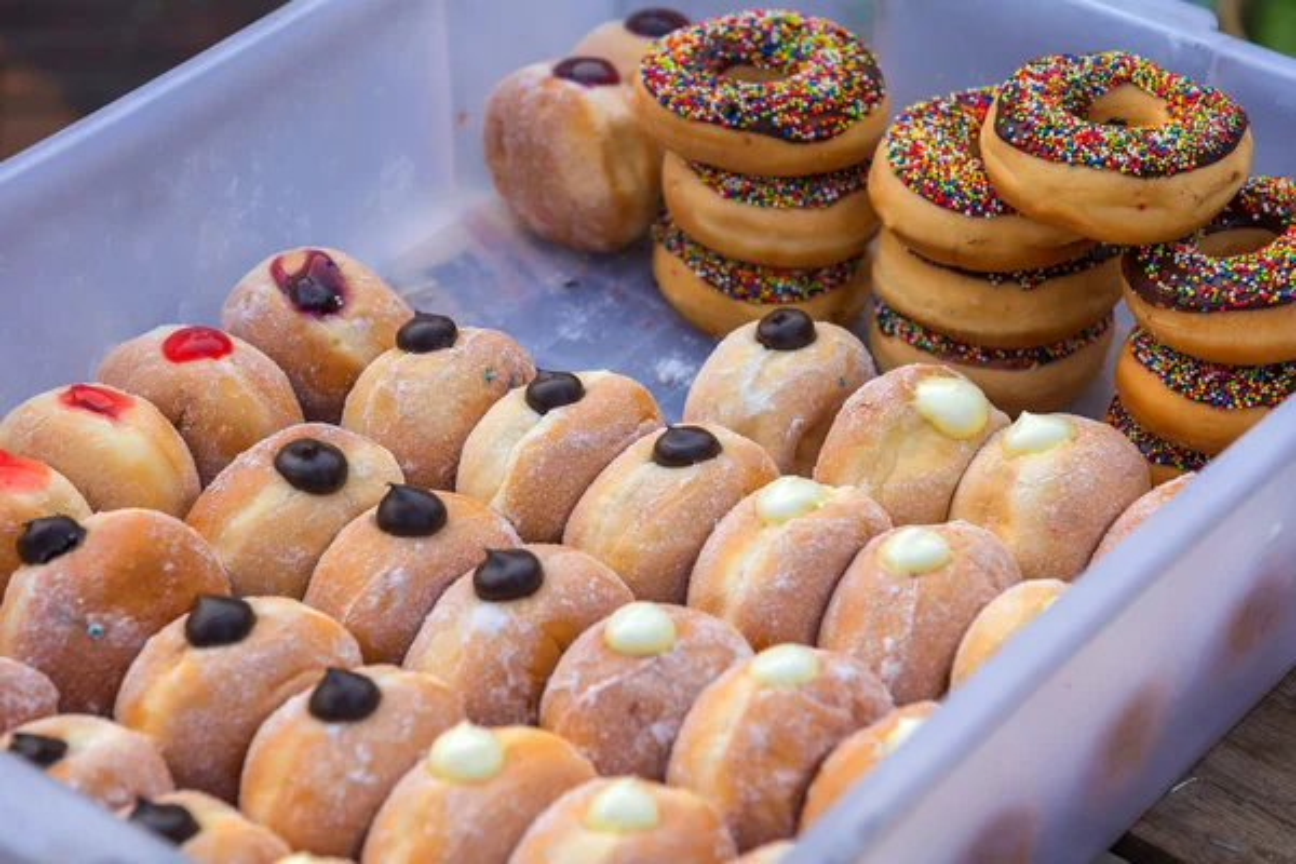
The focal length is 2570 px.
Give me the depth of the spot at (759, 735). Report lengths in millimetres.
717 mm
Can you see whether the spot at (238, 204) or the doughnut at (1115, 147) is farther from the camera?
The spot at (238, 204)
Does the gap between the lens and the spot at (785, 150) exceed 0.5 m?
Yes
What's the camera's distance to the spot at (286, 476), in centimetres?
83.5 cm
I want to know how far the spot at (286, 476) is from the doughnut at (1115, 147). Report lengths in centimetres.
30.2 cm
